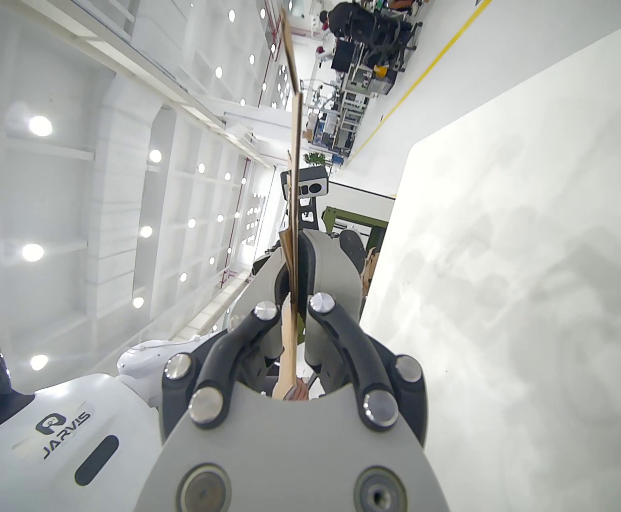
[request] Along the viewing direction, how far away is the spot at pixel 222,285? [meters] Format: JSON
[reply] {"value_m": 7.450}
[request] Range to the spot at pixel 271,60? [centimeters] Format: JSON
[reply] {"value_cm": 655.1}
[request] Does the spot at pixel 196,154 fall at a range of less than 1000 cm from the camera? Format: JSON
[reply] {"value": true}
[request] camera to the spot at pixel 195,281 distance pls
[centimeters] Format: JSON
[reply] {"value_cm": 657.2}
